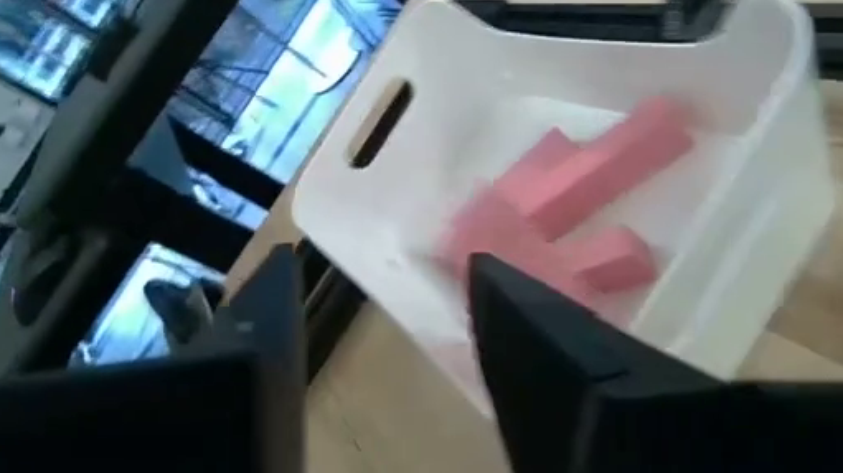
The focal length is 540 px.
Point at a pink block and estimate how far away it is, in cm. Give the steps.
Location: (645, 142)
Edge pixels: (533, 223), (686, 111)
Size in the image = sqrt((686 - 533)^2 + (223 - 111)^2) = 190 px
Real size ≈ 7.8 cm
Distance = focal length * real size / size in the image = 540 * 7.8 / 190 = 22.2 cm
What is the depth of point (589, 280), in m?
0.22
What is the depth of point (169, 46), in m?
0.60
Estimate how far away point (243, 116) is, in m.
3.09
